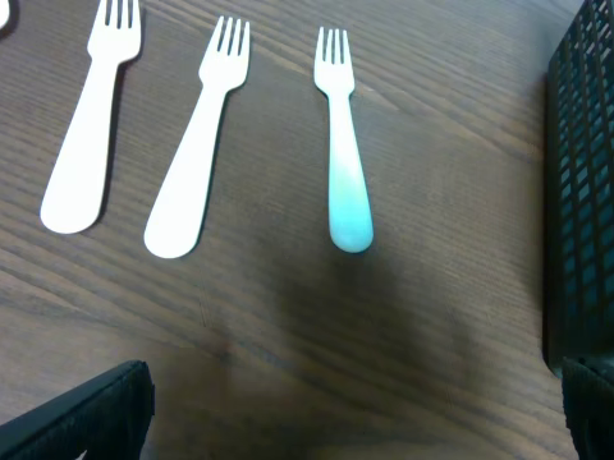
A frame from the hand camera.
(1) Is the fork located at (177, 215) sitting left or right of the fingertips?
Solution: left
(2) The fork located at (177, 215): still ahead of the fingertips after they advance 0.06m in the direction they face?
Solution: yes
